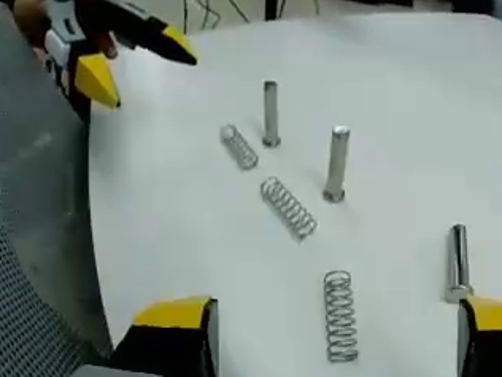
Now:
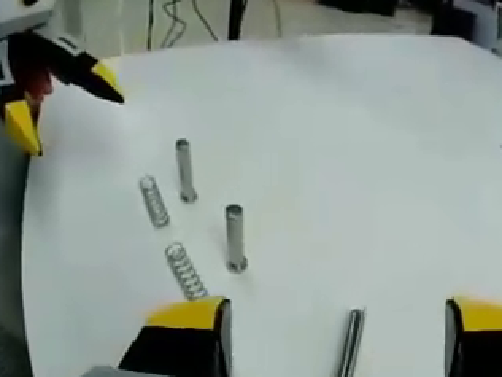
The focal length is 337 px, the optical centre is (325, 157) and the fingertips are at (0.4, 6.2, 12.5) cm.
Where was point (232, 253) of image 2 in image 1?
[331, 183]
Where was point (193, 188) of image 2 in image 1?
[276, 133]
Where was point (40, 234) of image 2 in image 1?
[112, 190]
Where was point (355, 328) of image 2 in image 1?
[459, 241]
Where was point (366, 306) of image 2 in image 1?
[462, 224]
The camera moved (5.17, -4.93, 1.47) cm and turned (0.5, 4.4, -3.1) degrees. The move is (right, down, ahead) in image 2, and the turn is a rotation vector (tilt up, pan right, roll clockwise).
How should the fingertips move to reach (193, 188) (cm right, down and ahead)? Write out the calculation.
Same point in image 1: (276, 133)
Lens distortion: too large to triangulate
Estimated depth ≈ 28.0 cm
Right of the camera ≈ -11.7 cm
Down from the camera ≈ 2.8 cm
From the fingertips = (right, down, depth) - fingertips = (-11.7, 2.8, 28.0) - (0.4, 6.2, 12.5) = (-12.1, -3.4, 15.5) cm
Is that point where the fingertips would close? no
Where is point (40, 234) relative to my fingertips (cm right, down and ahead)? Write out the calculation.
Same point in image 1: (112, 190)
Lens distortion: too large to triangulate
Estimated depth ≈ 21.0 cm
Right of the camera ≈ -24.9 cm
Down from the camera ≈ 6.8 cm
From the fingertips = (right, down, depth) - fingertips = (-24.9, 6.8, 21.0) - (0.4, 6.2, 12.5) = (-25.3, 0.6, 8.5) cm
Is that point where the fingertips would close? no
